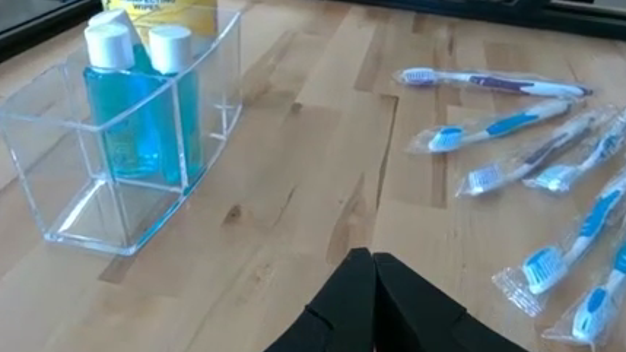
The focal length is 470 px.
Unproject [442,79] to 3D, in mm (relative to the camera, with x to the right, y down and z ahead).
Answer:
(127, -94, 461)

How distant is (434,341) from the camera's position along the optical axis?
0.065 m

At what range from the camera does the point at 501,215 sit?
0.295 meters

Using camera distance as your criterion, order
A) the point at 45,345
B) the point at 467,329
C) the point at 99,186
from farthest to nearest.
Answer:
1. the point at 99,186
2. the point at 45,345
3. the point at 467,329

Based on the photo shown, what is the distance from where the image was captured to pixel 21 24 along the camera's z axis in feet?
1.560

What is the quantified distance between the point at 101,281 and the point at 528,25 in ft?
2.019

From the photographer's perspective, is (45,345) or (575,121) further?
(575,121)

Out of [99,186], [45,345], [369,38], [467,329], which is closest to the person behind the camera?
[467,329]

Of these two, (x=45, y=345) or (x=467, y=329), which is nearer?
(x=467, y=329)

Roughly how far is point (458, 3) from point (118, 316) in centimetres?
58.6

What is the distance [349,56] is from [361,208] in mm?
258

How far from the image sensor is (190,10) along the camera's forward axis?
436mm

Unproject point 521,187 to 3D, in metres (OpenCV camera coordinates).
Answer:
(0.144, 0.008, 0.320)

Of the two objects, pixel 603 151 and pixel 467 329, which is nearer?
pixel 467 329

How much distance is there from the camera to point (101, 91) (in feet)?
0.871

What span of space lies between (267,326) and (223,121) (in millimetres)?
176

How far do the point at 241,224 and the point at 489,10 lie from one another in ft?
1.703

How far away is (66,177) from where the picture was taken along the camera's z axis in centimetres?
30.5

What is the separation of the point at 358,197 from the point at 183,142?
0.113 metres

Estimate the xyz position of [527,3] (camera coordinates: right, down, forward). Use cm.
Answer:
(28.7, -23.0, 62.5)

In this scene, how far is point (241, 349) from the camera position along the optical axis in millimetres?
207

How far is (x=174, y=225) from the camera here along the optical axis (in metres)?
0.274

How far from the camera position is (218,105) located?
34.3 centimetres
